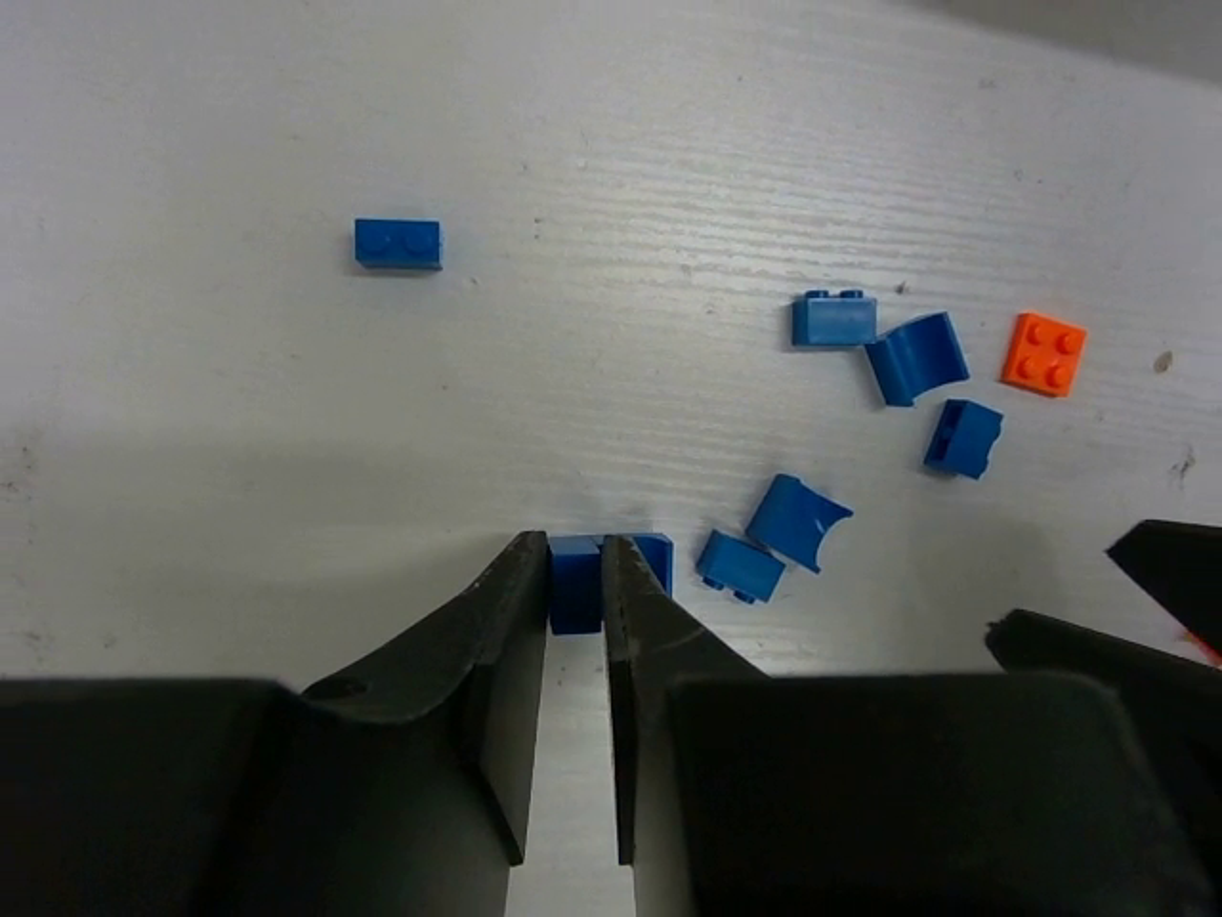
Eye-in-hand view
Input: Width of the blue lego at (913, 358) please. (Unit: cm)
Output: Around 1.8 centimeters, I'd say.
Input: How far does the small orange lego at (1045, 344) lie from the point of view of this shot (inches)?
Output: Somewhere near 6.7 inches.
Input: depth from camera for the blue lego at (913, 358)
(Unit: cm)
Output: Close to 16.2 centimeters.
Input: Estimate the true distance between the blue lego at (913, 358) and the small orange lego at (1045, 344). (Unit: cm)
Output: Estimated: 3.5 centimeters.
